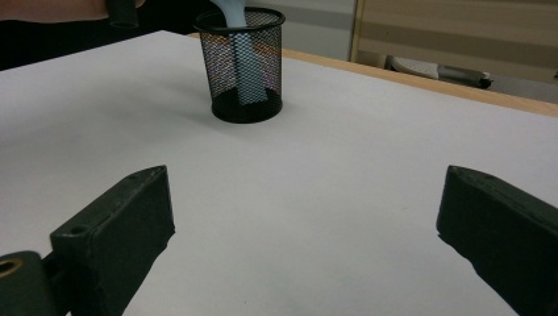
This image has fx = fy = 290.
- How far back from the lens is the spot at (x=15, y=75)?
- 0.430 m
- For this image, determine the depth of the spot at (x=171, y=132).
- 0.298 m
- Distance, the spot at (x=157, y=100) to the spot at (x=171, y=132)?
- 0.083 m
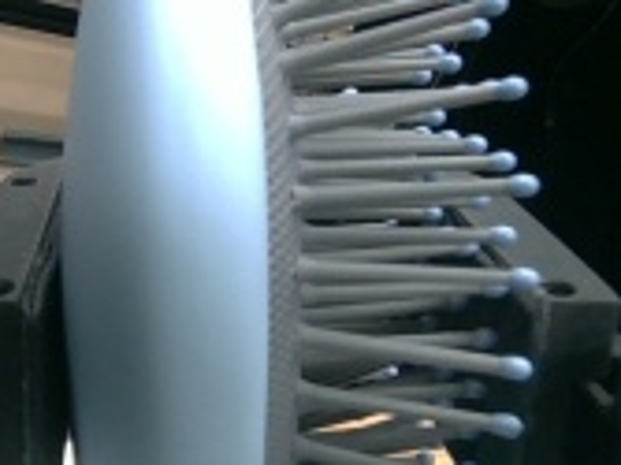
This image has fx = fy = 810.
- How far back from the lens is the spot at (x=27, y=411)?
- 0.076 m
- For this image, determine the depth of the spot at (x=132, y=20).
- 0.072 m
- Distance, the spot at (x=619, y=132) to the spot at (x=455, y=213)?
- 1.355 m
